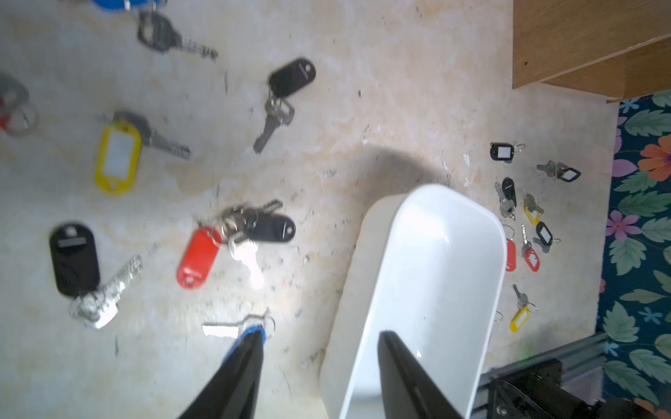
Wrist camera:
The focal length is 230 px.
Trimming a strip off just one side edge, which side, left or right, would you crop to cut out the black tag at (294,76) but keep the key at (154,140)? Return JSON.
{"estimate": "right"}

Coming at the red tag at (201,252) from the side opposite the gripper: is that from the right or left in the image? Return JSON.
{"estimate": "left"}

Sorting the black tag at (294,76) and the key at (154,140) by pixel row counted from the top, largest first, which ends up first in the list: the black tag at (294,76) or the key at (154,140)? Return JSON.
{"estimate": "the key"}

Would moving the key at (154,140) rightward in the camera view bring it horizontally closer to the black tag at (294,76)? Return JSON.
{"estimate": "yes"}

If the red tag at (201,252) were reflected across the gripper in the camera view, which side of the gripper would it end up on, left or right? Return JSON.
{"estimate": "right"}

